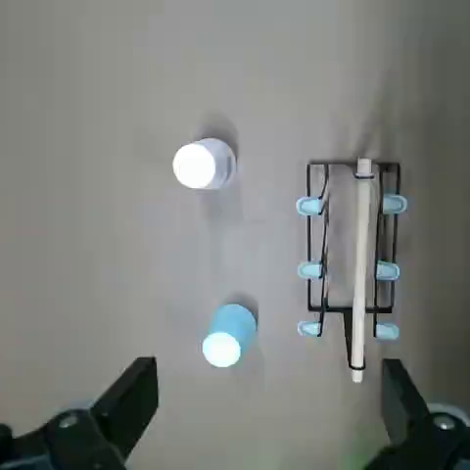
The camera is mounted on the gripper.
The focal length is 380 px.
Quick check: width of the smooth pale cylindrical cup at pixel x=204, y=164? 66 millimeters
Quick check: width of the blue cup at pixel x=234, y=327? 63 millimeters
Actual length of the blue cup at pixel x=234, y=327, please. 97 millimeters
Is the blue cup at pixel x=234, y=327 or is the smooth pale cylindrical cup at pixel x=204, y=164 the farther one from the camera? the blue cup
